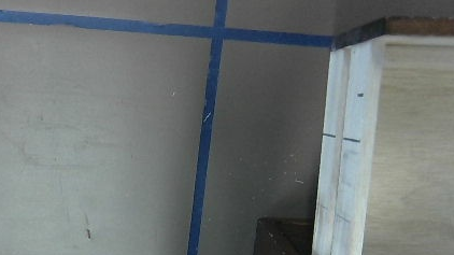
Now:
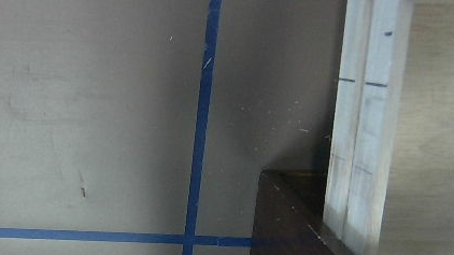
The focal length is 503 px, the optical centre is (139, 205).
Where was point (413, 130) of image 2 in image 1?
[394, 183]
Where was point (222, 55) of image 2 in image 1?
[221, 110]
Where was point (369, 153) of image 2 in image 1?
[347, 202]
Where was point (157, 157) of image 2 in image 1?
[159, 203]
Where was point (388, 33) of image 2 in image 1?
[361, 95]
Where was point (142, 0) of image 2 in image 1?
[147, 59]
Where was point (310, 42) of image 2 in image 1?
[303, 100]
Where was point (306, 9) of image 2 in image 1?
[299, 69]
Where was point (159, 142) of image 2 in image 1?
[161, 189]
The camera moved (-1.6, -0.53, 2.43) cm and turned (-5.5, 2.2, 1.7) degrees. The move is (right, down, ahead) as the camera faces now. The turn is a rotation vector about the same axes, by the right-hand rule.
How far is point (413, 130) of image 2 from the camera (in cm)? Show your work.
Match in image 1: (394, 183)
Lens distortion: small
Without the rotation = (394, 183) rotated by (5.5, -2.2, -1.7) degrees = (371, 128)
Disparity in x = 371 - 413 = -42 px
Pixels from centre = 371 - 139 = 232 px
Depth = (focal length * move right - pixels from centre * move ahead) / disparity = (503 * (-1.6) - 232 * 2.43) / (-42) = (-804.8 - 563.76) / (-42) = -1368.56 / (-42) = 32.6 cm
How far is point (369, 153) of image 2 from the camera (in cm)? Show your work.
Match in image 1: (347, 202)
Lens distortion: small
Without the rotation = (347, 202) rotated by (5.5, -2.2, -1.7) degrees = (325, 148)
Disparity in x = 325 - 369 = -44 px
Pixels from centre = 325 - 139 = 186 px
Depth = (focal length * move right - pixels from centre * move ahead) / disparity = (503 * (-1.6) - 186 * 2.43) / (-44) = (-804.8 - 451.98) / (-44) = -1256.78 / (-44) = 28.6 cm
